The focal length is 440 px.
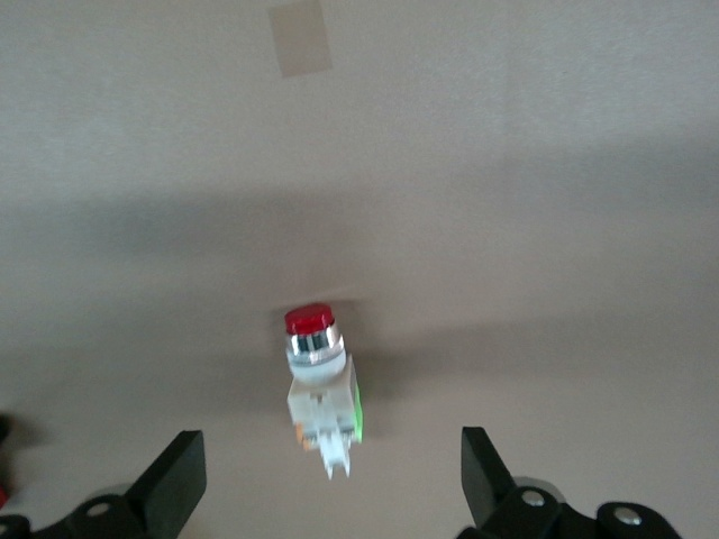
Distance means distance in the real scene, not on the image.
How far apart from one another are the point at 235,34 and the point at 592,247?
199mm

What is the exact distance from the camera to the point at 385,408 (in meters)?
0.245

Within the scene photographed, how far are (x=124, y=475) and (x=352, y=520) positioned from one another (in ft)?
0.457

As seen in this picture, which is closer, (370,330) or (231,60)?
(231,60)

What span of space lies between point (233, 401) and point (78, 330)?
0.090 meters

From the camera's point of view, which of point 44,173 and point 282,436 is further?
point 282,436

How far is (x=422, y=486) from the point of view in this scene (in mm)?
259

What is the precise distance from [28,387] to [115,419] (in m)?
0.049

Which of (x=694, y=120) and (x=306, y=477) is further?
(x=306, y=477)

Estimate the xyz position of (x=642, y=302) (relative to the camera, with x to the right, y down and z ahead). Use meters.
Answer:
(0.147, 0.015, 0.228)

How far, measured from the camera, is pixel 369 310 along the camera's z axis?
22.9 centimetres

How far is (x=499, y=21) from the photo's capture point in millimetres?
192

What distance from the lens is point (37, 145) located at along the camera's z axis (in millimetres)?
205

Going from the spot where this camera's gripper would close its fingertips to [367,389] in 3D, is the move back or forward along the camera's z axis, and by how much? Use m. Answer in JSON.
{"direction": "forward", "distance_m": 0.077}

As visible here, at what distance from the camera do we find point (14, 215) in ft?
0.702

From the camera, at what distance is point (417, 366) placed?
0.238 m

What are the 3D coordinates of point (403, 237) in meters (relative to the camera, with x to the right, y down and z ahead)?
(0.020, -0.018, 0.218)

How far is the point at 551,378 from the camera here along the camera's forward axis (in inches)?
9.45

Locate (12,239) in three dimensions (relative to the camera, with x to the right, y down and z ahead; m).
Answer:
(-0.176, -0.017, 0.217)

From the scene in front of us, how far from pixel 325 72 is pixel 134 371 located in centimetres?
18.6

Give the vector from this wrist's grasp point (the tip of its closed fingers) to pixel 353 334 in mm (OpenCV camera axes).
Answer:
(5, -30, 68)

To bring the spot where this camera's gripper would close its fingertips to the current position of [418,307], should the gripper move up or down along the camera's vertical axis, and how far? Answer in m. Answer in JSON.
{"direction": "up", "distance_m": 0.045}

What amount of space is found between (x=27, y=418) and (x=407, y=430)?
216 mm

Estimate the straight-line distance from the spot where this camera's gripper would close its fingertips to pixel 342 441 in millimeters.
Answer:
54

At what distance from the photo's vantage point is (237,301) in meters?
0.227
